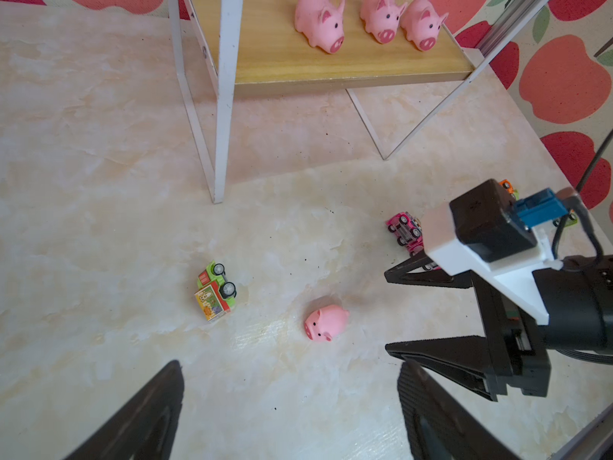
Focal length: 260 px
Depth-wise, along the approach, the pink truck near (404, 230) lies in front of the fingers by 25.6 cm.
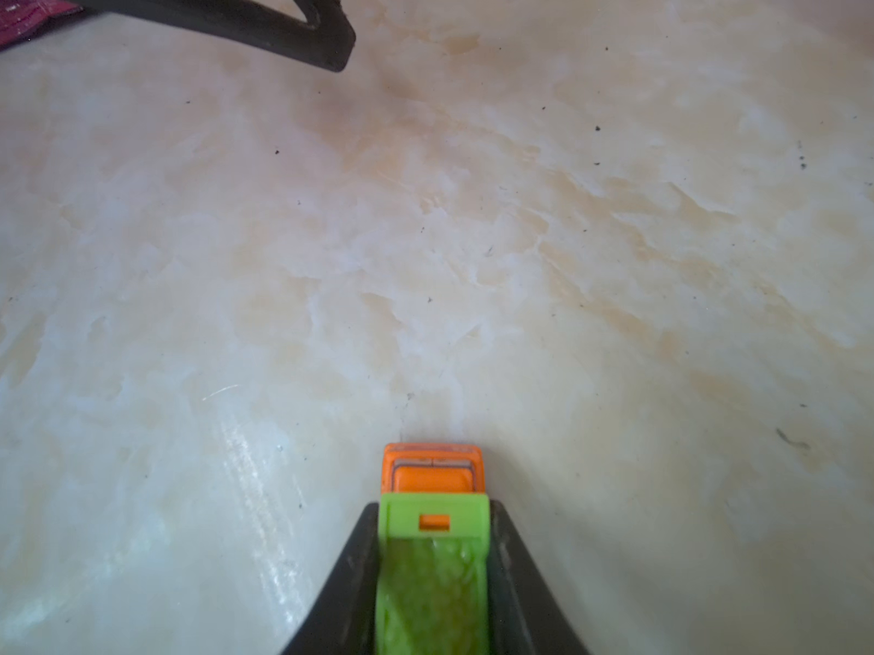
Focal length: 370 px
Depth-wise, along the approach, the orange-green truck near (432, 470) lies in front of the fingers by 0.8 cm.
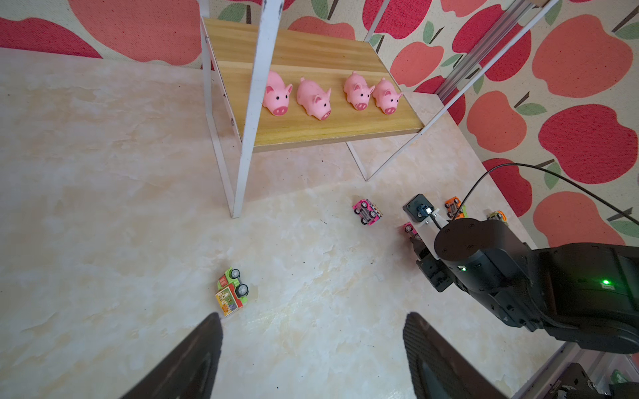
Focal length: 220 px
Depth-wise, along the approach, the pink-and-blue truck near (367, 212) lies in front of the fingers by 30.2 cm.
